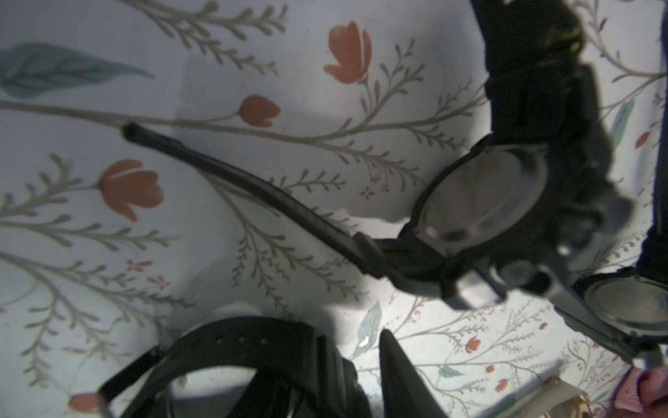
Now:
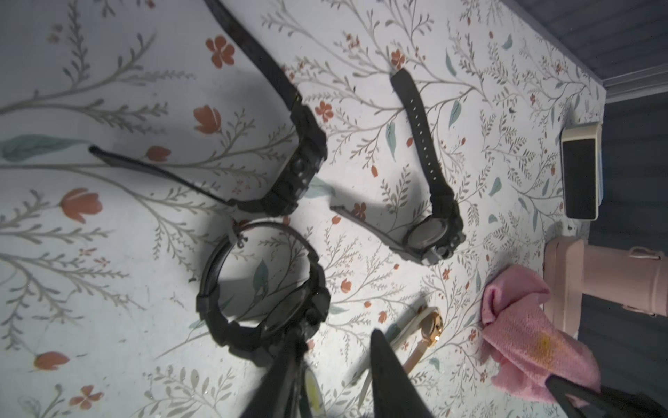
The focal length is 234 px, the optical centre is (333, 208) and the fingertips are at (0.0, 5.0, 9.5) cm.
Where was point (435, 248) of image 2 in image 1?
[665, 348]
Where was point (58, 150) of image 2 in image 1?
[94, 83]
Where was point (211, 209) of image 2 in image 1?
[324, 219]
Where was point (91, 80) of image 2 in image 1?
out of view
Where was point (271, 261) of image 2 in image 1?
[389, 303]
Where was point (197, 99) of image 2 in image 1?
[338, 7]
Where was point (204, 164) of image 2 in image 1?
[328, 140]
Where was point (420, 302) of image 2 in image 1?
[552, 372]
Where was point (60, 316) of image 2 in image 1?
[100, 350]
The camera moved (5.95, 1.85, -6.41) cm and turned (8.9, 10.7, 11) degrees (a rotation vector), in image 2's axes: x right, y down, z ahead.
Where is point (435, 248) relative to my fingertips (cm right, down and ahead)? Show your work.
Match in image 1: (665, 348)
Lens distortion: small
Without the rotation = (665, 348) rotated by (-8.9, -10.7, -11) degrees = (597, 308)
Parallax in x = 597 - 435 = 162 px
Pixels from centre = 597 - 333 = 264 px
Depth = (focal length * move right - pixels from centre * move ahead) / parallax = (234 * 5.95 - 264 * (-6.41)) / 162 = (1392.3 - (-1692.24)) / 162 = 3084.54 / 162 = 19.0 cm
Right of the camera ~ 8.3 cm
Down from the camera ~ 3.0 cm
From the fingertips = (right, down, depth) - fingertips = (8.3, 3.0, 19.0) - (0.0, 5.0, 9.5) = (8.3, -2.0, 9.5) cm
Between the fingers? no
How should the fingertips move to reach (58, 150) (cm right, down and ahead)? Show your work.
Match in image 1: (94, 83)
Lens distortion: small
Without the rotation = (94, 83) rotated by (-8.9, -10.7, -11) degrees = (-19, 161)
Parallax in x = -19 - 58 = -77 px
Pixels from centre = -19 - 333 = -352 px
Depth = (focal length * move right - pixels from centre * move ahead) / parallax = (234 * 5.95 - (-352) * (-6.41)) / (-77) = (1392.3 - 2256.32) / (-77) = -864.02 / (-77) = 11.2 cm
Right of the camera ~ -13.2 cm
Down from the camera ~ -2.6 cm
From the fingertips = (right, down, depth) - fingertips = (-13.2, -2.6, 11.2) - (0.0, 5.0, 9.5) = (-13.2, -7.6, 1.7) cm
Between the fingers? no
